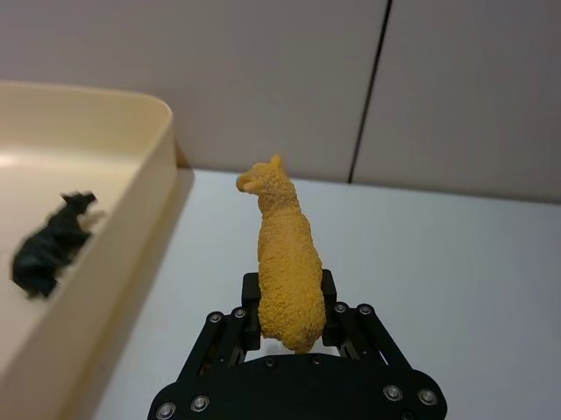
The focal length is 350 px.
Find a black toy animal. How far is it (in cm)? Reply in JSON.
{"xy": [49, 249], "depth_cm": 26.2}
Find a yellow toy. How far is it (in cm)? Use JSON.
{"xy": [291, 305], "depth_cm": 14.7}
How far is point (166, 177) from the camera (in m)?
0.315
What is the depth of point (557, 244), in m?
0.324
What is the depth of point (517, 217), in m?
0.349
